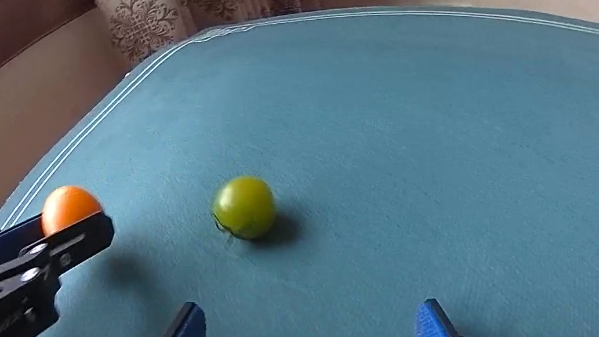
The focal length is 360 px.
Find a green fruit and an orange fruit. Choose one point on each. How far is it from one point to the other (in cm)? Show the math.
Green fruit: at (244, 205), depth ≈ 15.9 cm
Orange fruit: at (67, 205), depth ≈ 14.9 cm
Offset across the image ≈ 9.2 cm
Depth offset = 15.9 − 14.9 = 1.0 cm
Total distance = √(offset across the image² + depth offset²) = √(9.2² + 1.0²) = 9.3 cm
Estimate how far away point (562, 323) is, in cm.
11.1
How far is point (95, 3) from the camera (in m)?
0.478
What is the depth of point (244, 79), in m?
0.296
